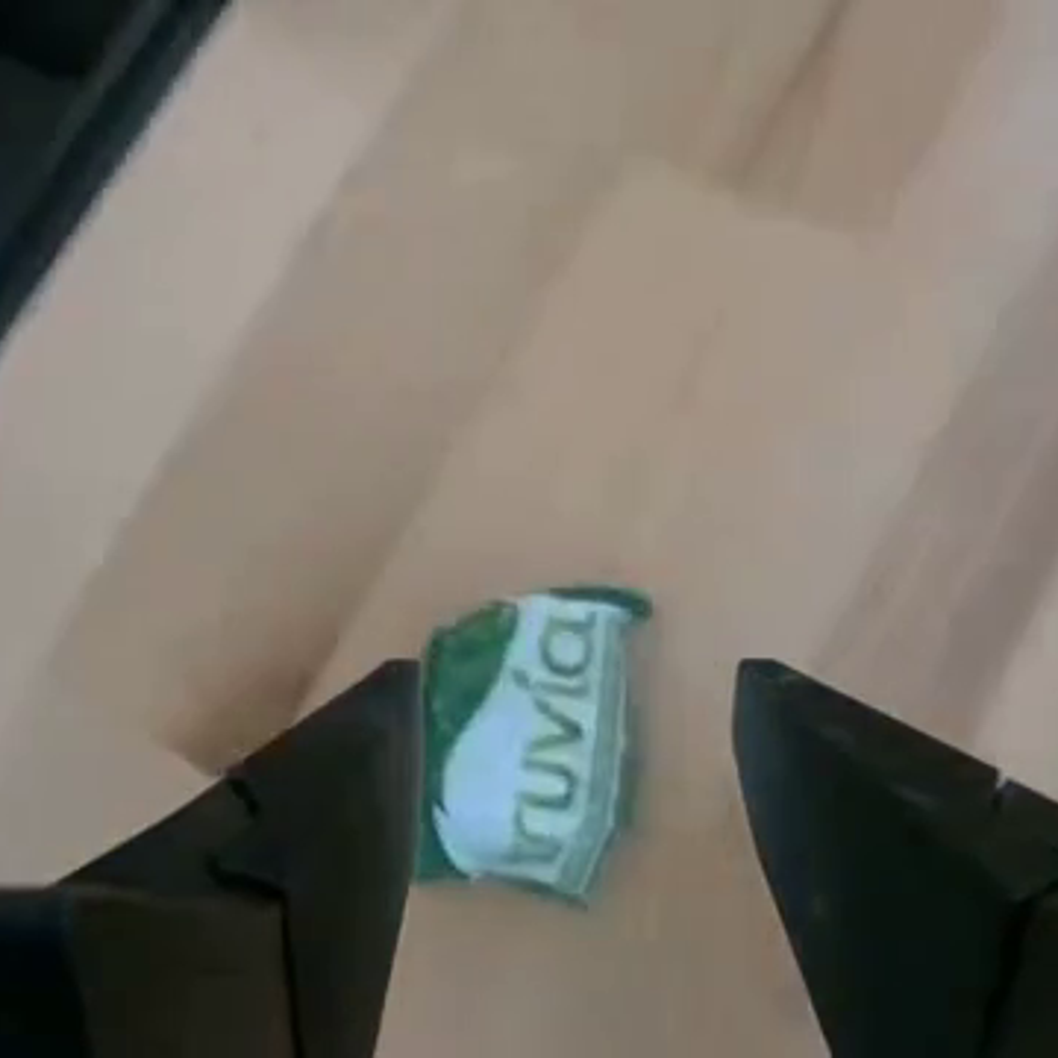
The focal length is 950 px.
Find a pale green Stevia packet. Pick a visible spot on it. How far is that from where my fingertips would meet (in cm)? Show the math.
Where the fingertips would meet: at (575, 697), depth ≈ 10.9 cm
Pale green Stevia packet: at (527, 662), depth ≈ 14.9 cm
Ahead = object depth - fingertip depth = 14.9 - 10.9 = 4.0 cm
Right of the fingertips ≈ -0.4 cm
Down from the fingertips ≈ 0.1 cm
Total distance = sqrt(ahead^2 + right^2 + down^2) = sqrt(4.0^2 + (-0.4)^2 + 0.1^2) = 4.0 cm
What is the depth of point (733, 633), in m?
0.149
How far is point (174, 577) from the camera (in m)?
0.169
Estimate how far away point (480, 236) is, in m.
0.175
